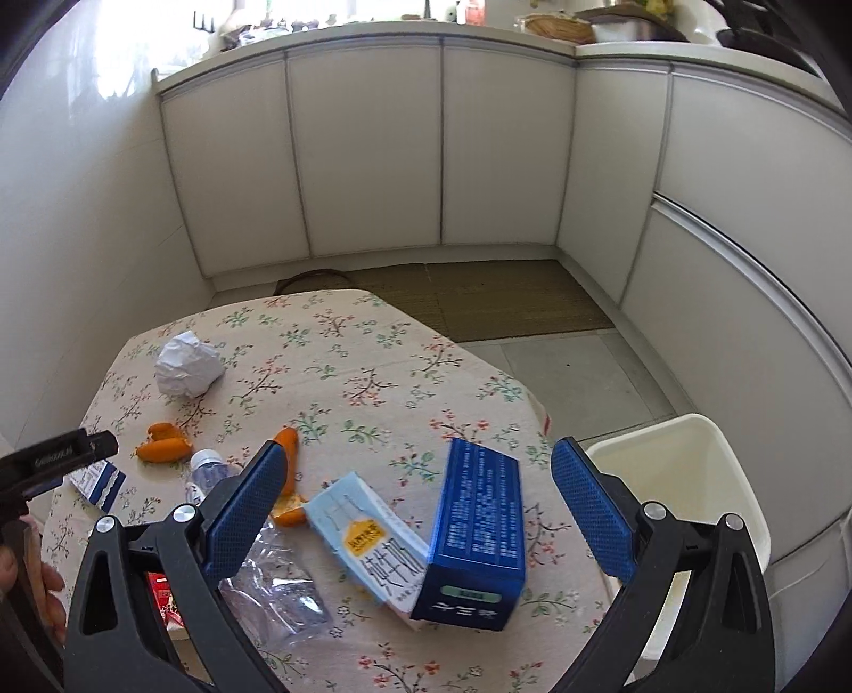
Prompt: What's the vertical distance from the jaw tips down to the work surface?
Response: 13.7cm.

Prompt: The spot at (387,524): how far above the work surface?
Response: 3.4cm.

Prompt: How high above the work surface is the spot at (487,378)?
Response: 0.0cm.

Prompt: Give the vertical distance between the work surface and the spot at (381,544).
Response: 3.1cm.

